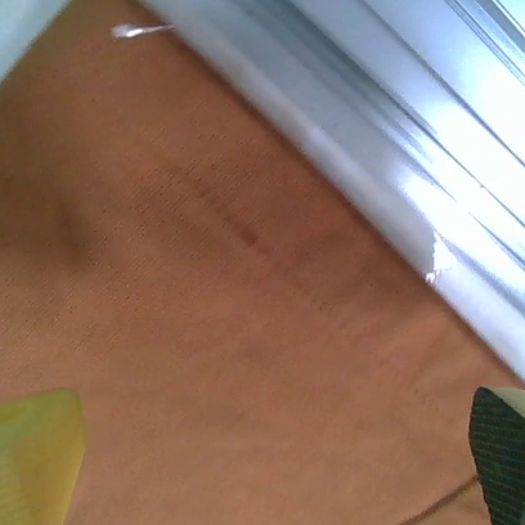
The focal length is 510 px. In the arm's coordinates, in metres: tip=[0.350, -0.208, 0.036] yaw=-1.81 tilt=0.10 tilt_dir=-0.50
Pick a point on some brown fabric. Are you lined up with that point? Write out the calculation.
Brown fabric: at (119, 241)
Going straight down, the gripper lands at: (277, 326)
Gap right in the image: about -0.035 m
Gap up in the image: about 0.023 m
Image right, in the arm's axes = (cos(yaw), sin(yaw)) = (cos(-1.81), sin(-1.81)) = (-0.237, -0.972)
Image up, in the arm's axes = (-sin(yaw), cos(yaw)) = (0.972, -0.237)
Move = gap right * image right + gap up * image up = -0.035 * (-0.237, -0.972) + 0.023 * (0.972, -0.237) = (0.031, 0.029) m
Target = tip + move = (0.350, -0.208) + (0.031, 0.029) = (0.381, -0.179) m
Length of the move = sqrt(0.031^2 + 0.029^2) = 0.042 m
Lined up (within 0.02 m)? 0.042 >= 0.02, so no
